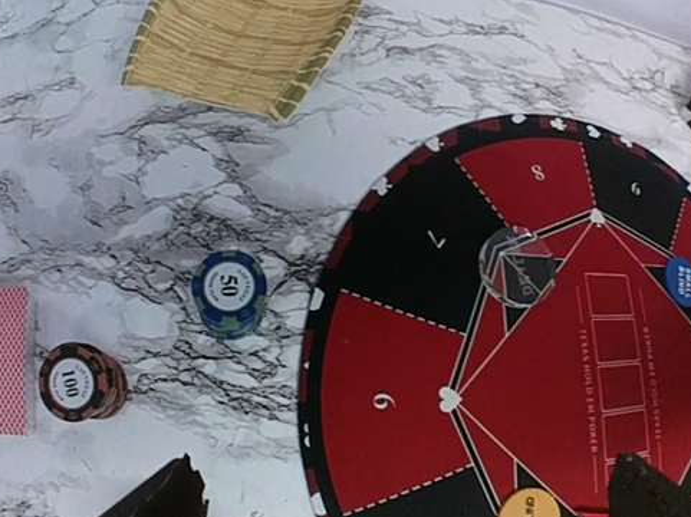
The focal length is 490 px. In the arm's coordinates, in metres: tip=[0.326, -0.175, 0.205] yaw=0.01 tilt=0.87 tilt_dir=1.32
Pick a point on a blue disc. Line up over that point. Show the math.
Blue disc: pixel (683, 279)
Going straight down, the gripper lands at: (308, 453)
Offset right in the image ≈ 0.325 m
Offset up in the image ≈ 0.130 m
Image right, in the arm's axes = (cos(yaw), sin(yaw)) = (cos(0.01), sin(0.01)) = (1.000, 0.010)
Image up, in the arm's axes = (-sin(yaw), cos(yaw)) = (-0.010, 1.000)
Move = offset right × image right + offset up × image up = 0.325 × (1.000, 0.010) + 0.130 × (-0.010, 1.000) = (0.324, 0.133) m
New position = tip + move = (0.326, -0.175) + (0.324, 0.133) = (0.650, -0.042) m
Distance to move = √(0.324² + 0.133²) = 0.350 m
Already lined up (within 0.02 m)? 0.350 ≥ 0.02, so no
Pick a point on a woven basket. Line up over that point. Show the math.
Woven basket: pixel (254, 6)
Going straight down, the gripper lands at: (308, 453)
Offset right in the image ≈ -0.073 m
Offset up in the image ≈ 0.347 m
Image right, in the arm's axes = (cos(yaw), sin(yaw)) = (cos(0.01), sin(0.01)) = (1.000, 0.010)
Image up, in the arm's axes = (-sin(yaw), cos(yaw)) = (-0.010, 1.000)
Move = offset right × image right + offset up × image up = -0.073 × (1.000, 0.010) + 0.347 × (-0.010, 1.000) = (-0.076, 0.346) m
New position = tip + move = (0.326, -0.175) + (-0.076, 0.346) = (0.250, 0.171) m
Distance to move = √((-0.076)² + 0.346²) = 0.354 m
Already lined up (within 0.02 m)? 0.354 ≥ 0.02, so no
